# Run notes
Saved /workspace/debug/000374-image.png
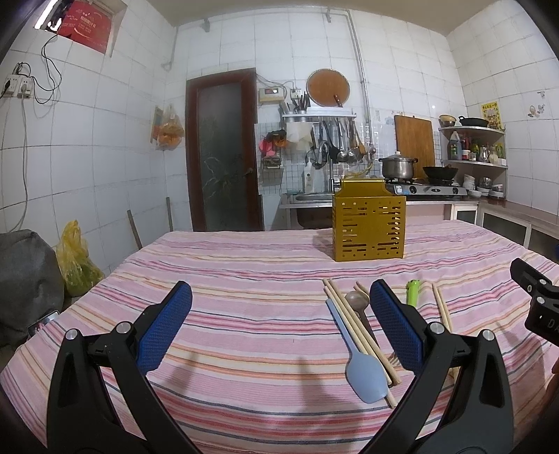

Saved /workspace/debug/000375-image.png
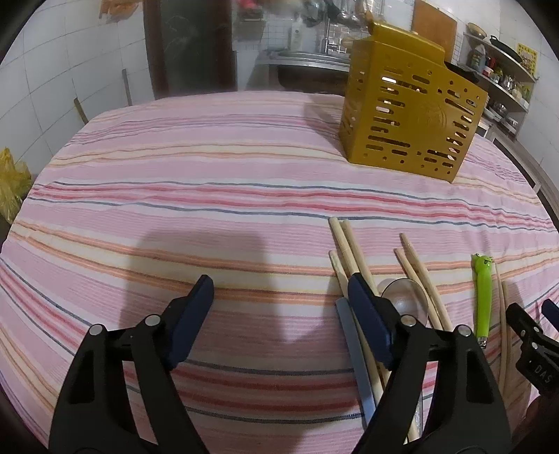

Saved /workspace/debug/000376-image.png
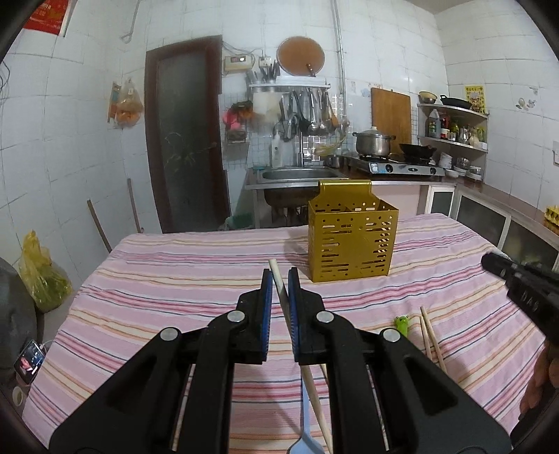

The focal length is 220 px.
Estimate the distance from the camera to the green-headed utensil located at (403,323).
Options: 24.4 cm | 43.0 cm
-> 24.4 cm
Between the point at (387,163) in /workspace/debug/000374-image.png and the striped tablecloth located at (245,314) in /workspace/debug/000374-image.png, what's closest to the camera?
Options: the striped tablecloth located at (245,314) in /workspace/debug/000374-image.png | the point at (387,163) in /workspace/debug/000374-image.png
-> the striped tablecloth located at (245,314) in /workspace/debug/000374-image.png
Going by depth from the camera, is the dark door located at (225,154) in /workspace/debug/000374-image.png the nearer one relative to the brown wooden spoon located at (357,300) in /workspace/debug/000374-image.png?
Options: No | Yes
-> No
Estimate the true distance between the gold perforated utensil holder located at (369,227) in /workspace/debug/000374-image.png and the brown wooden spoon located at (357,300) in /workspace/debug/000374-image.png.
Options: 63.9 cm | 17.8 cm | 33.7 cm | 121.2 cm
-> 17.8 cm
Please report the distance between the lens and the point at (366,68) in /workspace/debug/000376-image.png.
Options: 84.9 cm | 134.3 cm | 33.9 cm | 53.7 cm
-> 134.3 cm
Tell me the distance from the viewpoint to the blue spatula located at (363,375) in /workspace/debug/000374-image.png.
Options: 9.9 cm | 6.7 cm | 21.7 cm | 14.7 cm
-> 14.7 cm
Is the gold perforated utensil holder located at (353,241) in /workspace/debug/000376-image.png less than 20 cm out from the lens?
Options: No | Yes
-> No
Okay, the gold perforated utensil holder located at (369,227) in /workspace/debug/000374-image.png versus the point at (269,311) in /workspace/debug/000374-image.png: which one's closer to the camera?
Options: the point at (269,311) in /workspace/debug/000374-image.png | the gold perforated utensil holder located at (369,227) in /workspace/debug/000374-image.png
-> the point at (269,311) in /workspace/debug/000374-image.png
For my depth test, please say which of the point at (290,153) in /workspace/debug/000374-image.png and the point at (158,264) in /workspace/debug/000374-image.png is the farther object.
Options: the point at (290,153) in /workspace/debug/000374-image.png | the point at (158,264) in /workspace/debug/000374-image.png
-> the point at (290,153) in /workspace/debug/000374-image.png
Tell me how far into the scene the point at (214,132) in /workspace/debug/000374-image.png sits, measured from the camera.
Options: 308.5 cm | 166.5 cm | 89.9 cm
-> 166.5 cm
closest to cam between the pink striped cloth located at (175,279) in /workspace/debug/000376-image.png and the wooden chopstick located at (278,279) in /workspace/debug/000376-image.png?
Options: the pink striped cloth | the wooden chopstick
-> the wooden chopstick
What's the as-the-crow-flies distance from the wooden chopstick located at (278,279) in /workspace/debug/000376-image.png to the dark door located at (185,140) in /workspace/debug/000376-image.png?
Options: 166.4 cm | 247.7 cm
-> 166.4 cm
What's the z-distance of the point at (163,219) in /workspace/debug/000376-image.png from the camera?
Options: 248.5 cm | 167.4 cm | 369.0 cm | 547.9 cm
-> 167.4 cm
